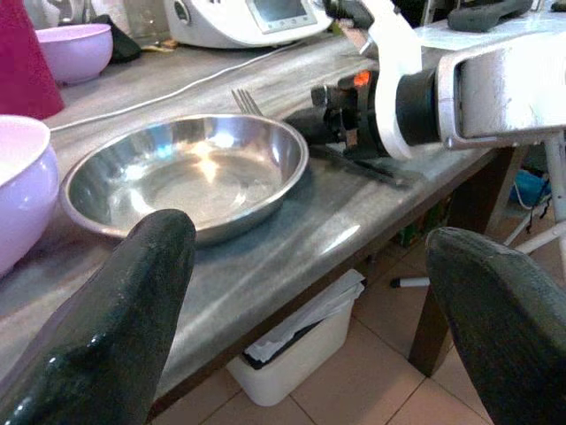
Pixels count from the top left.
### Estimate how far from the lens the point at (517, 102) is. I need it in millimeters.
172 mm from the camera.

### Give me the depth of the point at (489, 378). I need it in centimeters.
Approximately 7.3 cm.

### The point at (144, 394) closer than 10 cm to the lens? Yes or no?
Yes.

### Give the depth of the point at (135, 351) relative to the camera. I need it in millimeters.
I'd estimate 64 mm.

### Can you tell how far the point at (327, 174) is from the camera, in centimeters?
27.2 cm from the camera.

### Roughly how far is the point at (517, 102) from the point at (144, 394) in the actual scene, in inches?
Close to 7.7 in.

